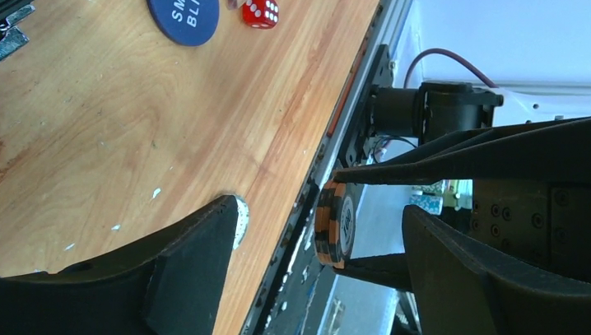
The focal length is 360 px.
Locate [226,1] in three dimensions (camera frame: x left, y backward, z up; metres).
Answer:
(0.042, -0.219, 0.102)

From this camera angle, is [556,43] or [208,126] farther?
[556,43]

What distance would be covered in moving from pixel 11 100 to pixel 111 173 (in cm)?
4.9

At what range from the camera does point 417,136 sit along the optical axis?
1.383 ft

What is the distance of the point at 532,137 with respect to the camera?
0.385 ft

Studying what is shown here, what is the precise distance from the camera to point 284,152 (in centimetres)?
30.2

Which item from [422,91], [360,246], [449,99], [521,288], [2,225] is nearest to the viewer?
[521,288]

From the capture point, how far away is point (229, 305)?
0.262 metres

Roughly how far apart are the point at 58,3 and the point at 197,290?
12.3 centimetres

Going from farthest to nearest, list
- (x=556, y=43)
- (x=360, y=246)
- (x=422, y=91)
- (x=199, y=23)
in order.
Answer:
(x=556, y=43)
(x=360, y=246)
(x=422, y=91)
(x=199, y=23)

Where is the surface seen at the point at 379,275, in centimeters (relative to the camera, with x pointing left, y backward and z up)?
(-3.7, -15.7, -4.8)

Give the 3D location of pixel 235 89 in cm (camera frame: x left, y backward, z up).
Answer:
(3.9, -23.7, 5.2)

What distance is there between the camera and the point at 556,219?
0.133 m

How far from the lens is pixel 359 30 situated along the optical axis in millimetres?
415

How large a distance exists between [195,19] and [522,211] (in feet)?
0.624

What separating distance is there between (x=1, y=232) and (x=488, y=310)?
161 millimetres

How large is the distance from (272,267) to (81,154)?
19.1 cm

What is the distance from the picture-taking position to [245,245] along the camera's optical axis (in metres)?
0.271

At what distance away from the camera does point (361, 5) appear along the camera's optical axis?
41.2 cm

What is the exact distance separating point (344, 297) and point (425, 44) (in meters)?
0.527

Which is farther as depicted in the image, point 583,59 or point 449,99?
point 583,59

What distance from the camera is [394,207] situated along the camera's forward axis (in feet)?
2.187

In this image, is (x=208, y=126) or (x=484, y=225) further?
(x=208, y=126)
